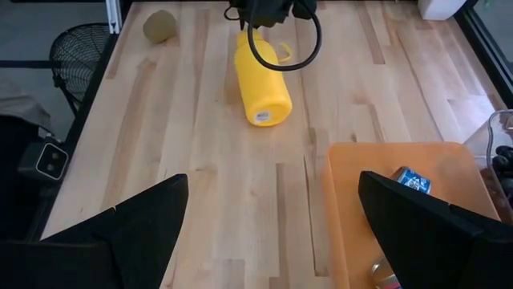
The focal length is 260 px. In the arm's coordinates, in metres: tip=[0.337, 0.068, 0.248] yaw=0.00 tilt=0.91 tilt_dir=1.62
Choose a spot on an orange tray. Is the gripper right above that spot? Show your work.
Orange tray: at (441, 160)
Where the gripper would land: (275, 261)
Gap right in the picture ≈ 0.239 m
Gap up in the picture ≈ 0.126 m
Picture right, in the arm's axes = (cos(yaw), sin(yaw)) = (cos(0.00), sin(0.00)) = (1.000, 0.000)
Picture up, in the arm's axes = (-sin(yaw), cos(yaw)) = (0.000, 1.000)
Move = gap right · picture right + gap up · picture up = 0.239 · (1.000, 0.000) + 0.126 · (0.000, 1.000) = (0.239, 0.126) m
Target = tip + move = (0.337, 0.068) + (0.239, 0.126) = (0.576, 0.194) m
Distance to move = √(0.239² + 0.126²) = 0.270 m
Lined up (within 0.02 m)? 0.270 ≥ 0.02, so no
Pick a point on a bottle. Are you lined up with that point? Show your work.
Bottle: at (264, 92)
Where the gripper would land: (275, 261)
Gap right in the picture ≈ -0.009 m
Gap up in the picture ≈ 0.214 m
Picture right, in the arm's axes = (cos(yaw), sin(yaw)) = (cos(0.00), sin(0.00)) = (1.000, 0.000)
Picture up, in the arm's axes = (-sin(yaw), cos(yaw)) = (0.000, 1.000)
Move = gap right · picture right + gap up · picture up = -0.009 · (1.000, 0.000) + 0.214 · (0.000, 1.000) = (-0.009, 0.214) m
Target = tip + move = (0.337, 0.068) + (-0.009, 0.214) = (0.328, 0.282) m
Distance to move = √((-0.009)² + 0.214²) = 0.214 m
Lined up (within 0.02 m)? 0.214 ≥ 0.02, so no
